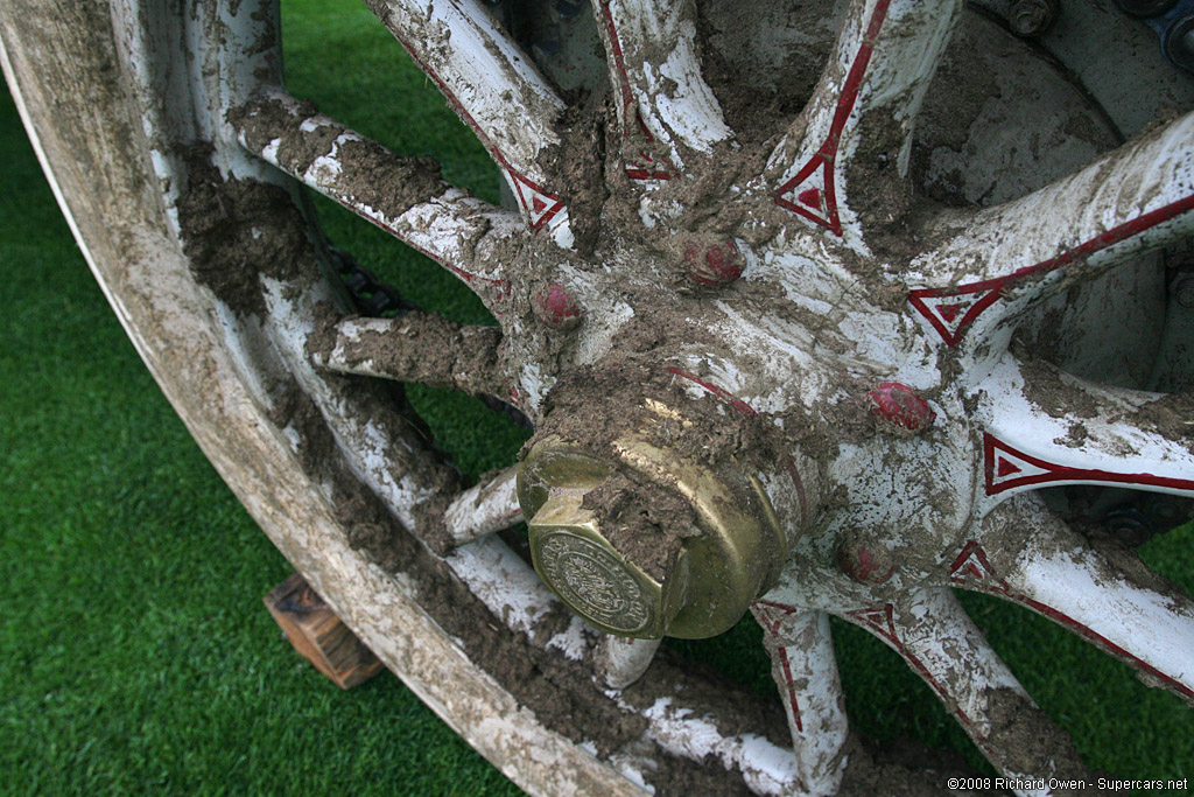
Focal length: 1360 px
### I want the one farther from the camera, the wood block under wheel or the engraved emblem on hub cap.
the wood block under wheel

### Determine the length of the engraved emblem on hub cap. Answer in cm.
6.0cm

